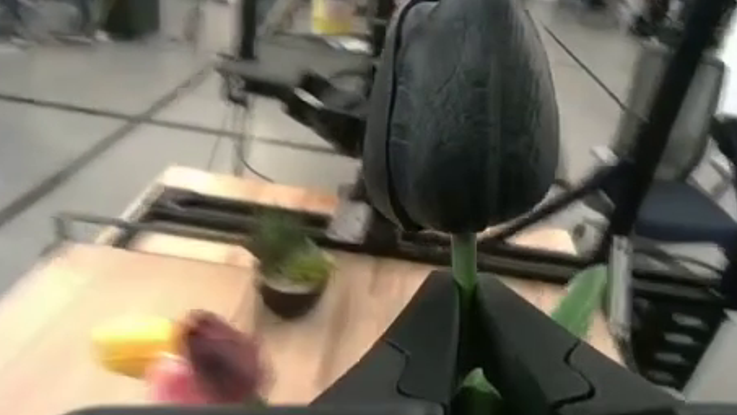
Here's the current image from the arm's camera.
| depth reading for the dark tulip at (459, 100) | 83 mm |
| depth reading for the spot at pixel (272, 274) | 682 mm |
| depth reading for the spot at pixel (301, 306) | 677 mm |
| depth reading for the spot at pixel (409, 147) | 89 mm |
